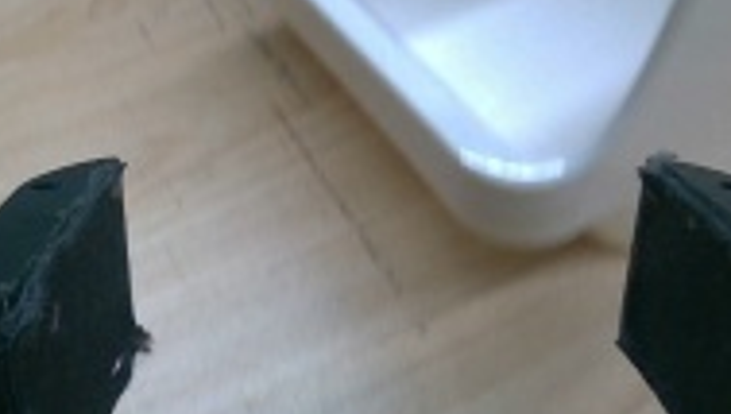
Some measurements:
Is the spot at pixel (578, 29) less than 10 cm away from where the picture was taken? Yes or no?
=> No.
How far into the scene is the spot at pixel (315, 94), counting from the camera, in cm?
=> 22.2 cm.
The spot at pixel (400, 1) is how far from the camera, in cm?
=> 24.2 cm.
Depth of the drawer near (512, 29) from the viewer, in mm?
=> 234 mm.
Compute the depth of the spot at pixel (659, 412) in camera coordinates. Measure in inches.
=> 6.6 in.
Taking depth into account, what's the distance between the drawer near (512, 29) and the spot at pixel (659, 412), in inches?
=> 4.4 in.
